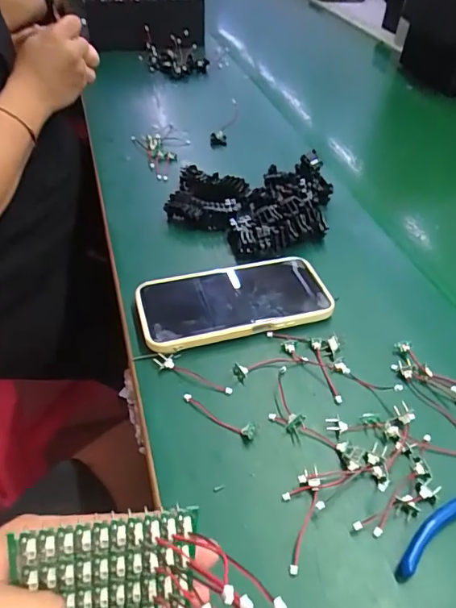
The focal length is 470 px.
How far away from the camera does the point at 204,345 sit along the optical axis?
1.292ft

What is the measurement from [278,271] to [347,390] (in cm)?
13.9

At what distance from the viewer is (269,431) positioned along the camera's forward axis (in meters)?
0.34

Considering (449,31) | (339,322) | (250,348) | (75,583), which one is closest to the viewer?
(75,583)

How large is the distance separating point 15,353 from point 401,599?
19.62 inches

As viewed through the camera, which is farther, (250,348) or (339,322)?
(339,322)

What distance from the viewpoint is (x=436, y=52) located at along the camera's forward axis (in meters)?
0.91

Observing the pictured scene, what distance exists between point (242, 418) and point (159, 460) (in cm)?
6.6

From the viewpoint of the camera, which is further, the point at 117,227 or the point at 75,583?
the point at 117,227

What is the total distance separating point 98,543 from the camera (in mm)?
209

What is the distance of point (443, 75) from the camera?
92.6 centimetres

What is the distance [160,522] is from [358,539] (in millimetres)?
143

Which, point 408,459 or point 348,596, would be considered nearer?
point 348,596

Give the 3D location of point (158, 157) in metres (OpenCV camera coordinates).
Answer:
(-0.094, -0.197, 0.632)

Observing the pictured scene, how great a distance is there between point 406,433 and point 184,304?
209mm

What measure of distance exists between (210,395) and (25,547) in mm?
181

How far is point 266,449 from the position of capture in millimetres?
337

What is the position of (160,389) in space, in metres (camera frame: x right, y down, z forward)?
(-0.052, 0.067, 0.366)

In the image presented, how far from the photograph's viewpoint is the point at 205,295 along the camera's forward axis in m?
0.43

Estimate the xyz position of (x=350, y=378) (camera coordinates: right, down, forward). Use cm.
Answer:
(9.9, 6.0, 38.0)

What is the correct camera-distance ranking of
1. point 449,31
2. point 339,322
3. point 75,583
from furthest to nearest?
point 449,31 > point 339,322 > point 75,583

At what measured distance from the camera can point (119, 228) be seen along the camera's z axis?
0.54 metres

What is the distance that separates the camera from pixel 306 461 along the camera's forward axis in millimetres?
332
